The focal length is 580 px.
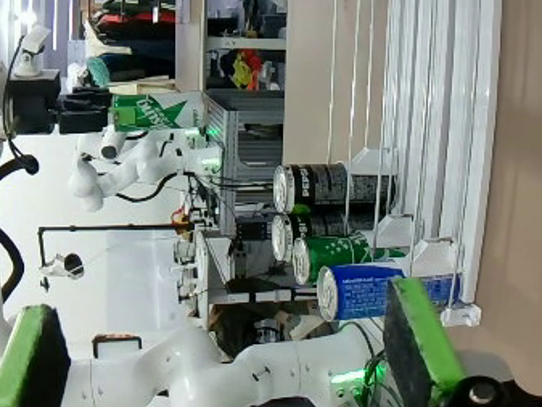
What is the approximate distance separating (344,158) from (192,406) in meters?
0.52

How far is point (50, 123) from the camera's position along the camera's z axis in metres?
0.75

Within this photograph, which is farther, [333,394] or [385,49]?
[333,394]

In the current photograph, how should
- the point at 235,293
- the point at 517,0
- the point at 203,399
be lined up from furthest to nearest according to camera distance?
the point at 235,293, the point at 203,399, the point at 517,0

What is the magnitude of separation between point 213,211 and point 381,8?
7.768ft

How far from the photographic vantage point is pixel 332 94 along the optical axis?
0.88 meters

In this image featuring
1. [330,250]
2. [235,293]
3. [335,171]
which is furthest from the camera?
[235,293]

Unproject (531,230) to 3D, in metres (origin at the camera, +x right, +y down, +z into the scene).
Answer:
(0.218, 0.026, 0.457)

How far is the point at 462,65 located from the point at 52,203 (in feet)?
13.20

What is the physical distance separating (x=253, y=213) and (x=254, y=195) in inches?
3.72

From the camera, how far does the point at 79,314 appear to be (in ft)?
11.33

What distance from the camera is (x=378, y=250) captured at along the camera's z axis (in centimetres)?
61.2

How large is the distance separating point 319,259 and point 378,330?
0.57m

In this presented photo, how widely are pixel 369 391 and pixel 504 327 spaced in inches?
24.62

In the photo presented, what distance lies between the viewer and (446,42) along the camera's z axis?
0.56 meters

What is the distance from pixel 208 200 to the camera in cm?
301.2

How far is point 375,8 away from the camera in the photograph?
2.384ft

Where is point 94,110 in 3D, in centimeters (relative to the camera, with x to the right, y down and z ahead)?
(-23.5, -12.2, 74.4)

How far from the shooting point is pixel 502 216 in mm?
495

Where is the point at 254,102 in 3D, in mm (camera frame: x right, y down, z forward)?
(-80, -505, 2890)

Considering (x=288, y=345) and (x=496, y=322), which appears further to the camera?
(x=288, y=345)

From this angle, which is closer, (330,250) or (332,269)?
(332,269)

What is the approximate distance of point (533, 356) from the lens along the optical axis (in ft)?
1.49
